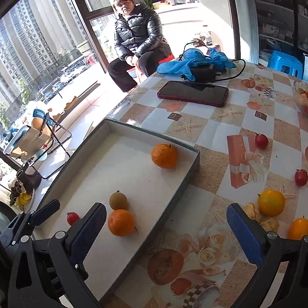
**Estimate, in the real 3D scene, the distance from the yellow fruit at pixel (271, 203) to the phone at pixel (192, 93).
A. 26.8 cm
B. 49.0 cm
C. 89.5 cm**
A. 26.8 cm

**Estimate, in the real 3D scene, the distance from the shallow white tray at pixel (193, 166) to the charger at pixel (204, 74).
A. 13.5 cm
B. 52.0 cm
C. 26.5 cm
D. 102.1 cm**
C. 26.5 cm

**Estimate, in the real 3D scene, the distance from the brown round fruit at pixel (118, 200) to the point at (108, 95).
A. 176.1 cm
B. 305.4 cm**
A. 176.1 cm

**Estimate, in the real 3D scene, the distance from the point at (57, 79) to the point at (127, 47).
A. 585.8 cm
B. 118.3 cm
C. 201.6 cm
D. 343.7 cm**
B. 118.3 cm

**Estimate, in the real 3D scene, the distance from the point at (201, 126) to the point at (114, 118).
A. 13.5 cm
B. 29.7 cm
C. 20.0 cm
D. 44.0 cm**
C. 20.0 cm

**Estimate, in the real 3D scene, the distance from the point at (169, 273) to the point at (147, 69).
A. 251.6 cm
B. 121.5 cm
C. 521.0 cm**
B. 121.5 cm

